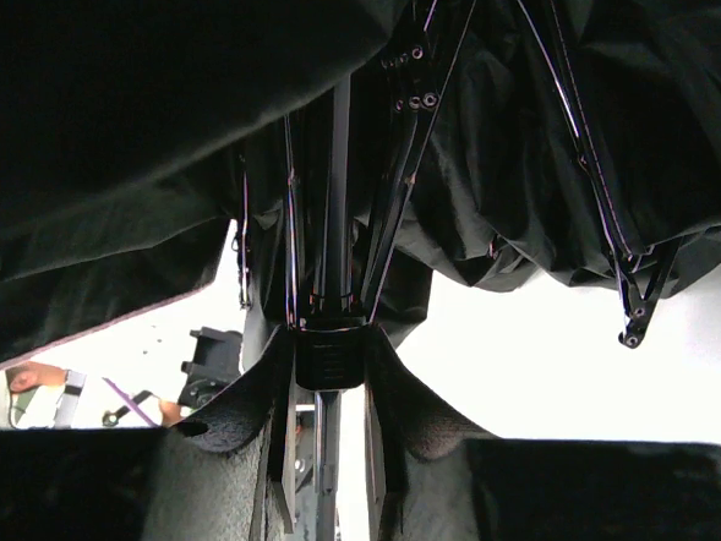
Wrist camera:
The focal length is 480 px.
(1) From the viewpoint of this shot, is pixel (165, 320) under 30cm away?
(A) Yes
(B) No
Solution: (B)
(2) Which has the larger depth value, pixel (298, 158) or pixel (508, 360)?
(A) pixel (298, 158)
(B) pixel (508, 360)
Solution: (B)
(3) Estimate the camera's range to pixel (387, 457).
(A) 2.8cm
(B) 4.1cm
Solution: (B)
(4) Please report the distance between the lens and pixel (535, 365).
(A) 50.6cm
(B) 26.5cm
(C) 96.7cm
Solution: (B)
(5) From where the camera stands, is pixel (316, 212) or pixel (69, 438) closer?
(A) pixel (69, 438)
(B) pixel (316, 212)
Solution: (A)
(6) Let me check the distance from pixel (298, 158) to pixel (165, 320).
(A) 74.1cm
(B) 44.1cm
(C) 124.4cm
(D) 209.0cm
Solution: (B)
